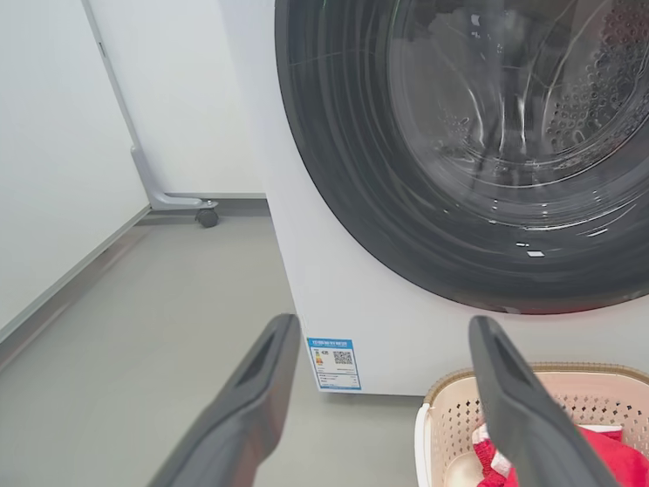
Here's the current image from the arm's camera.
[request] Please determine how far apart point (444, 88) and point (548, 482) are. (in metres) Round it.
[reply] 0.41
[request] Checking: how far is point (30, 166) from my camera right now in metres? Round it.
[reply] 0.90
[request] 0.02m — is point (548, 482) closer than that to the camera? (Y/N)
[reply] N
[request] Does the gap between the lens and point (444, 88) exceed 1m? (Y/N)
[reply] N
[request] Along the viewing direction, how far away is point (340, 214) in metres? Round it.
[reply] 0.44
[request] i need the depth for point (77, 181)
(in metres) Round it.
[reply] 1.02
